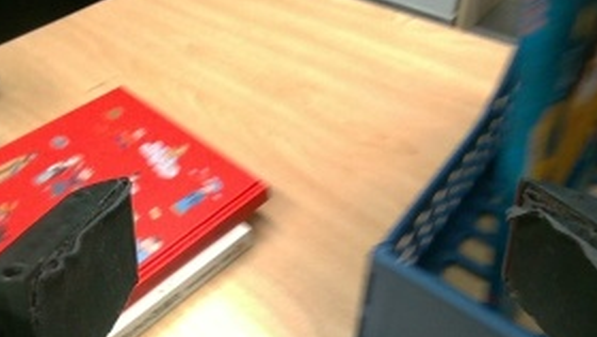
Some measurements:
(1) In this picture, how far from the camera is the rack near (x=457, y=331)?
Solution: 17 cm.
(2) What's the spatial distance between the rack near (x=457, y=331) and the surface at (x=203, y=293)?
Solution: 15 cm.
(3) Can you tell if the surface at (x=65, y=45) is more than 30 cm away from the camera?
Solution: Yes.
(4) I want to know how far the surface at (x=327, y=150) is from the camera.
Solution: 35 cm.
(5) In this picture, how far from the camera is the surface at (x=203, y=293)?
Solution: 26 cm.
